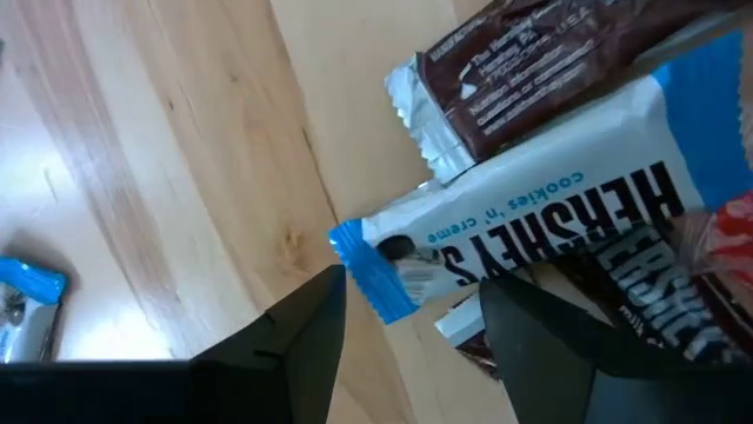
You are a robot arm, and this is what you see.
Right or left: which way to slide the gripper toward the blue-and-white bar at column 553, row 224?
right
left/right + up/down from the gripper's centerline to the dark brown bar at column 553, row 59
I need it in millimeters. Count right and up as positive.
[27, 59]
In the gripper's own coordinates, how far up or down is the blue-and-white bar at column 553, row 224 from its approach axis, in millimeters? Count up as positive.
24
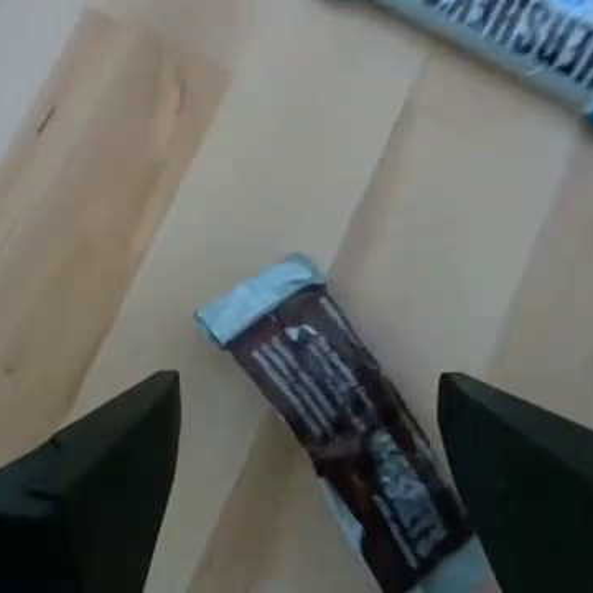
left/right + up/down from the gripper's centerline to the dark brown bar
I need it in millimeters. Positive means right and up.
[9, -15]
